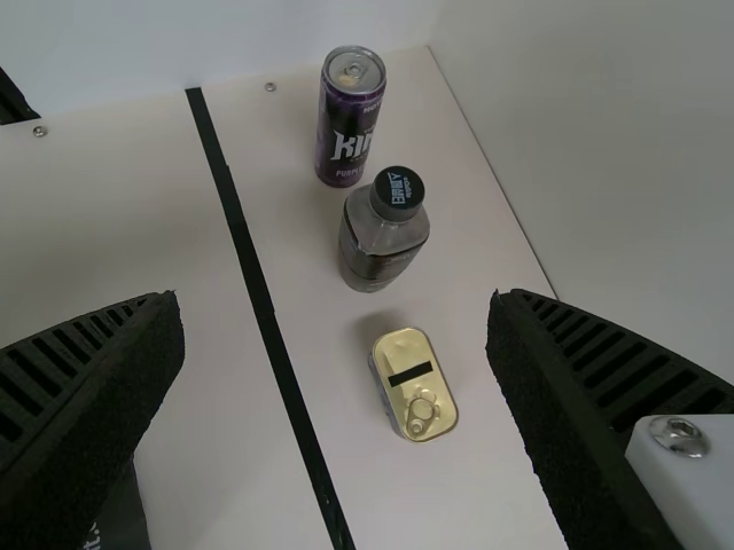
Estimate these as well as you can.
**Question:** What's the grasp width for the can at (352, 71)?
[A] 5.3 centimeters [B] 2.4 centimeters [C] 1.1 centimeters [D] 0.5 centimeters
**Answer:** [A] 5.3 centimeters

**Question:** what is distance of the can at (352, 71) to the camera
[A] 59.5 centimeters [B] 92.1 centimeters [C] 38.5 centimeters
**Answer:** [C] 38.5 centimeters

